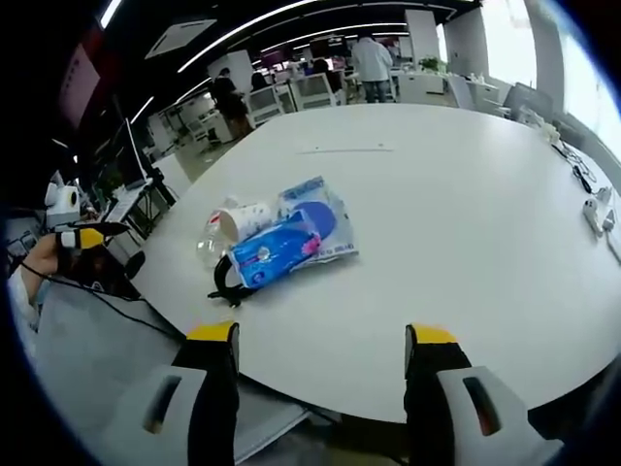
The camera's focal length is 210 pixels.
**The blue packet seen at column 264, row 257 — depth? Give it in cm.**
29.0 centimeters

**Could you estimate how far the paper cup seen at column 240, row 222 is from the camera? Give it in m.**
0.319 meters

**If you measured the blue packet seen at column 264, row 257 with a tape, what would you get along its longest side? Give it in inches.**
5.3 inches

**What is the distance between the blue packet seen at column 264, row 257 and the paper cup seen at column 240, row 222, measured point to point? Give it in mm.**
78 millimeters

